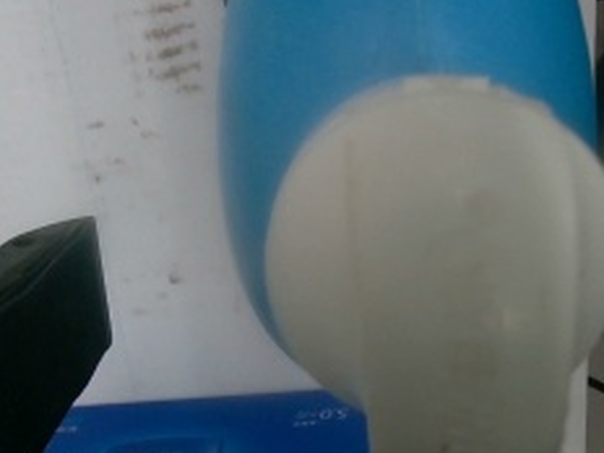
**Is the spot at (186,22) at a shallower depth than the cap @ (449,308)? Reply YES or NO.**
NO

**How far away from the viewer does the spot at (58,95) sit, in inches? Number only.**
12.8

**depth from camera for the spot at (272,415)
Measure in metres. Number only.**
0.352

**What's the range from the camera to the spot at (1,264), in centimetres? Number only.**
9.6

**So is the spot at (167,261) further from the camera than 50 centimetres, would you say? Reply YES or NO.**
NO

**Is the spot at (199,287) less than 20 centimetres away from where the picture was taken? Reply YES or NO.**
NO

